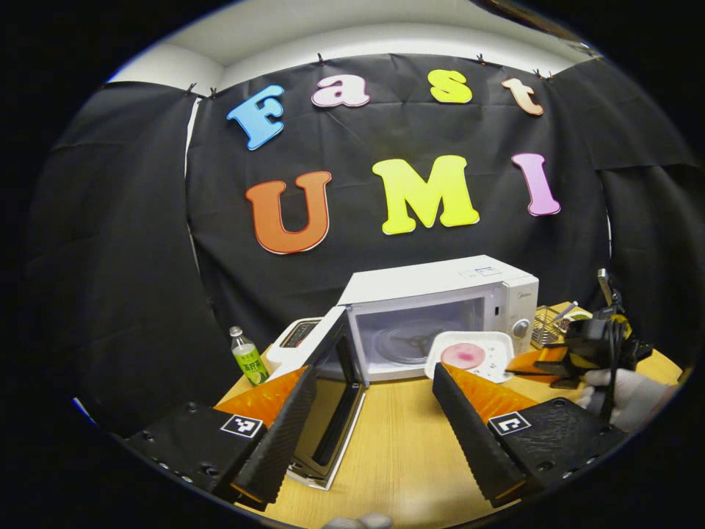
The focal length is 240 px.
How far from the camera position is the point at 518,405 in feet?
0.220

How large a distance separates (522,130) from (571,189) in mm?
342

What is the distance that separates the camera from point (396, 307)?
39.4cm

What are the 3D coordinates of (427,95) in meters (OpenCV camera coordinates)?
(0.259, -0.751, 0.648)

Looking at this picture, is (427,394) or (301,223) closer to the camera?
(427,394)

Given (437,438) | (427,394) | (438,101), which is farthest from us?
(438,101)

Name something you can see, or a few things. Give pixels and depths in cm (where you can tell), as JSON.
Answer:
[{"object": "white square plate", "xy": [496, 345]}, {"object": "white microwave", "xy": [455, 283], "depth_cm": 41.0}, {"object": "white appliance", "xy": [294, 339], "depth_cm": 45.9}, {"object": "wire rack", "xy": [549, 323]}, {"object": "green drink bottle", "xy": [248, 358], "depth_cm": 44.8}]

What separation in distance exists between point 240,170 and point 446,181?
2.373 ft

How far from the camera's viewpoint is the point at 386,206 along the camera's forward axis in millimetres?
735

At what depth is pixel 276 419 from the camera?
78 millimetres

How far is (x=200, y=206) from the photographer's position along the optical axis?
70.6 cm

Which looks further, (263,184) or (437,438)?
(263,184)

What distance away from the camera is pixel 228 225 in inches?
28.71

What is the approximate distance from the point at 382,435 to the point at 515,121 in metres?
1.216

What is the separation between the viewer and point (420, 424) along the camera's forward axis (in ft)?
1.044

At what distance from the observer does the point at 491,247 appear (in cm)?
69.4

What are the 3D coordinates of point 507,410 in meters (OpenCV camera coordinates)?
(0.065, 0.073, 0.066)

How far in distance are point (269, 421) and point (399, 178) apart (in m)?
0.779
